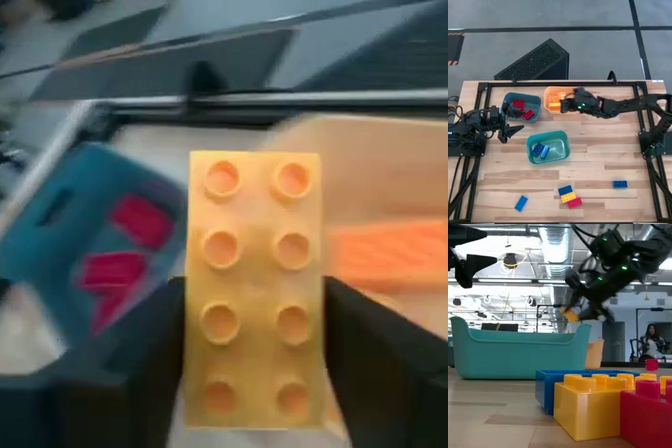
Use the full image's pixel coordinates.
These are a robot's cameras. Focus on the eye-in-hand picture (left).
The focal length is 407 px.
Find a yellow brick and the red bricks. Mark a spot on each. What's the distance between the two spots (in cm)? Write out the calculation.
Yellow brick: pixel (253, 293), depth ~ 9.3 cm
Red bricks: pixel (112, 269), depth ~ 34.8 cm
Difference in the image plane ~ 9.8 cm
Depth difference = 34.8 - 9.3 = 25.5 cm
Straight-line distance = sqrt(difference in the image plane**2 + depth difference**2) = sqrt(9.8**2 + 25.5**2) = 27.3 cm
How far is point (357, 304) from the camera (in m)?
0.087
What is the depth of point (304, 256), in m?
0.094
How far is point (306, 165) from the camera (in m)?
0.096
